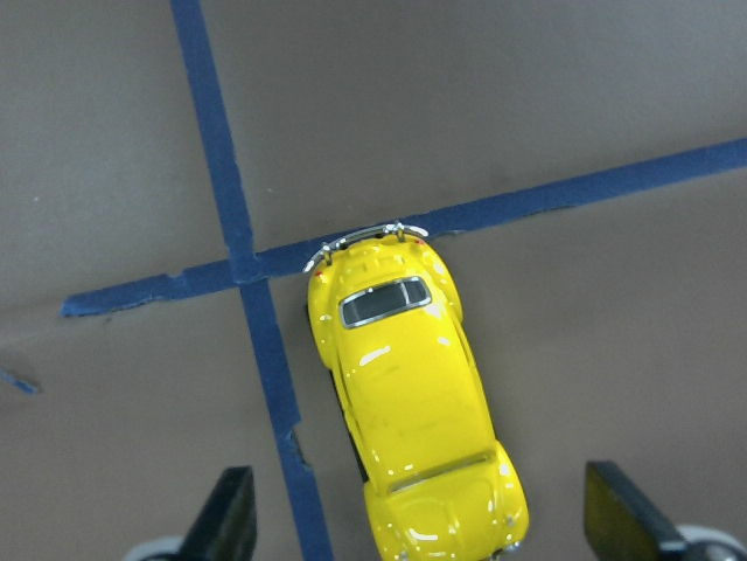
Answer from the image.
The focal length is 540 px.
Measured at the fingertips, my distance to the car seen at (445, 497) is 11 mm.
